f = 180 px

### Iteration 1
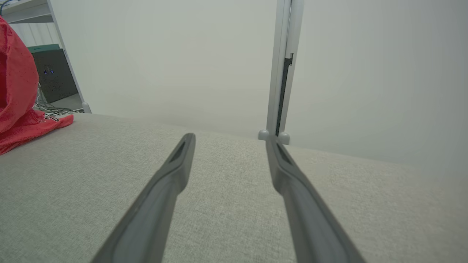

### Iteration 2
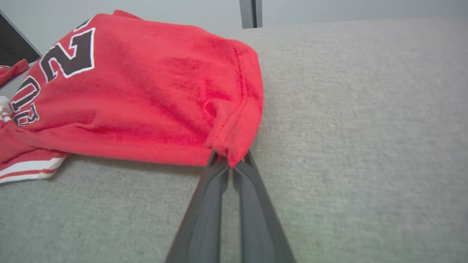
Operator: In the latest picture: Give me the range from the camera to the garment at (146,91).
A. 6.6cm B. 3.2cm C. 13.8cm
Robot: C
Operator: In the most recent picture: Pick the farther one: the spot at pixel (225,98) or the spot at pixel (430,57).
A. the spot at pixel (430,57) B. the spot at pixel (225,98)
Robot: A
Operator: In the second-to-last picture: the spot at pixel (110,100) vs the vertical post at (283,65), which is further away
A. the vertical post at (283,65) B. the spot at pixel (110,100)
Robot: B
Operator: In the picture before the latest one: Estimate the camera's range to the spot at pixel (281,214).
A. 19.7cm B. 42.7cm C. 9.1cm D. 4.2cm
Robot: A
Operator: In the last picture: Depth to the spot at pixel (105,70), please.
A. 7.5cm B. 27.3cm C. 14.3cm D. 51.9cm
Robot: C
